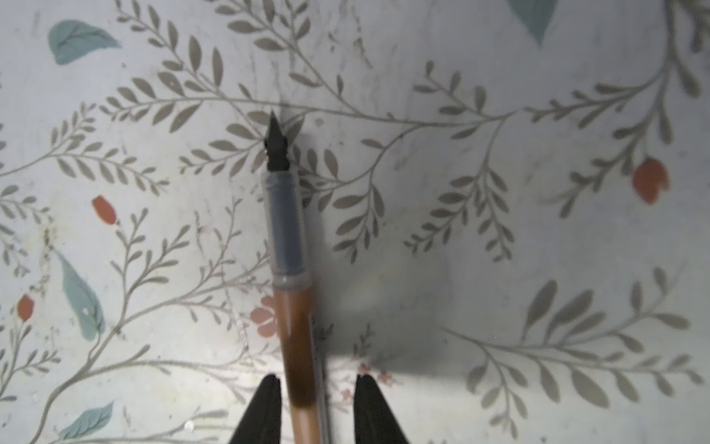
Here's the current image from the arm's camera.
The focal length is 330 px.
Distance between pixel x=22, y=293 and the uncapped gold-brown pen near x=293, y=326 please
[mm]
102

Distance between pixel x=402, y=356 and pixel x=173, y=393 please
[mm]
80

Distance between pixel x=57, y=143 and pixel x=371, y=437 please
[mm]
122

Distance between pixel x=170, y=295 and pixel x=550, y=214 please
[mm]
116

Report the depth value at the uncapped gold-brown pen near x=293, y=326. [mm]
97

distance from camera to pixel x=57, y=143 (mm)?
95

